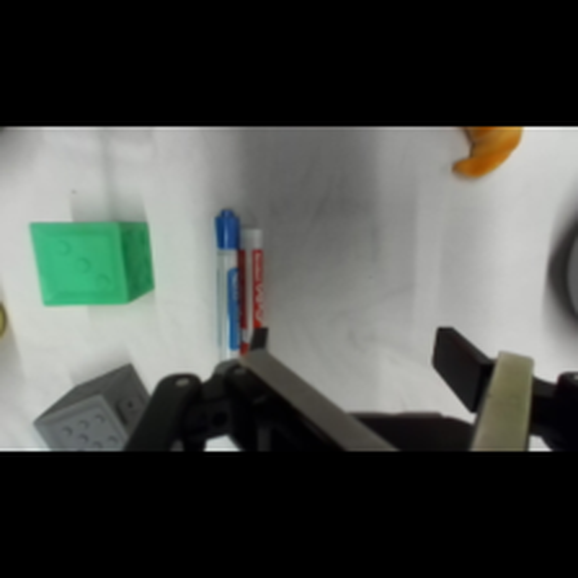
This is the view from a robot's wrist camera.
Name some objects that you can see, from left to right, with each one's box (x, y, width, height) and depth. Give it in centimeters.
1. green block: [31, 222, 124, 85]; 20.6 cm
2. gray block: [34, 366, 116, 86]; 22.9 cm
3. blue marker: [217, 212, 23, 149]; 24.5 cm
4. red marker: [240, 230, 26, 124]; 25.3 cm
5. orange curved object: [454, 126, 70, 52]; 25.0 cm

